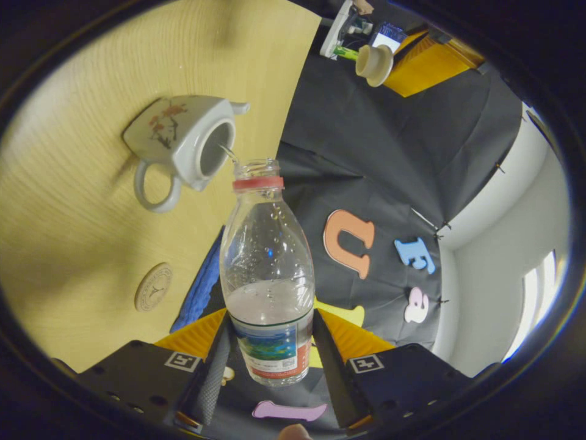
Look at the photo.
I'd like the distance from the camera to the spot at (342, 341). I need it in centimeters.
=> Roughly 8.9 centimeters.
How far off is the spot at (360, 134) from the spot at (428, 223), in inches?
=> 42.0 inches
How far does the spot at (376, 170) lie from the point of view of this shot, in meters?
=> 1.155 meters from the camera.
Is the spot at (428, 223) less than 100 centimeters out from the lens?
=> no
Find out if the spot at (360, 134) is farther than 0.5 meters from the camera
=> yes
